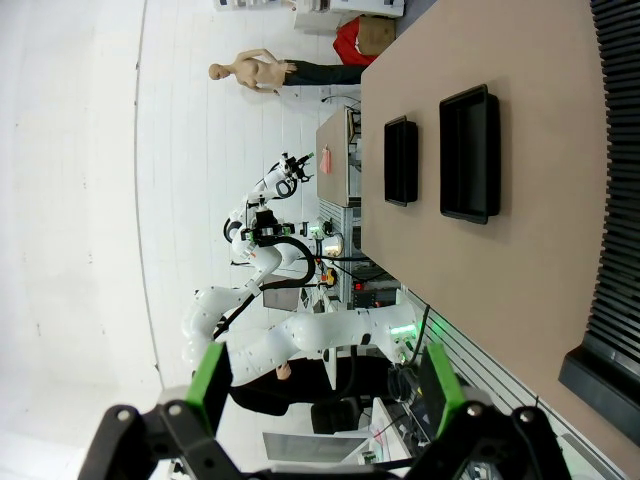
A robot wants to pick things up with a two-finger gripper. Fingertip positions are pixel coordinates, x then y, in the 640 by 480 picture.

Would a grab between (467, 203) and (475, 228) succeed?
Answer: No

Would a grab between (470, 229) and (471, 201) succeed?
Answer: Yes

